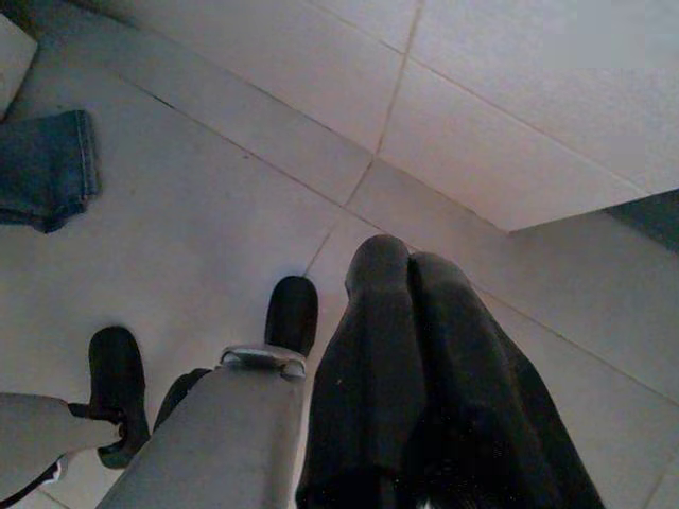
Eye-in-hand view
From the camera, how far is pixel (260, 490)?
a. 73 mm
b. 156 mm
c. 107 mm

b

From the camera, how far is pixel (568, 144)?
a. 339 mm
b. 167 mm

a

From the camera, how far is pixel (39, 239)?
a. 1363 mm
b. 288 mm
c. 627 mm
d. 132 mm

c

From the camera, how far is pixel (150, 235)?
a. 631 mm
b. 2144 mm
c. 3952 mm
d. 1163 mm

a

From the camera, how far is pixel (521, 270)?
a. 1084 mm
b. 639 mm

b

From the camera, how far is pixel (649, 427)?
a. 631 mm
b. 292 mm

a

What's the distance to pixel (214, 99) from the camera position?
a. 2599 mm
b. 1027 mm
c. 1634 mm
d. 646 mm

d

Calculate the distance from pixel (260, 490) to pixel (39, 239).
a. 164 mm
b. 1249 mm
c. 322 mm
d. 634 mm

d

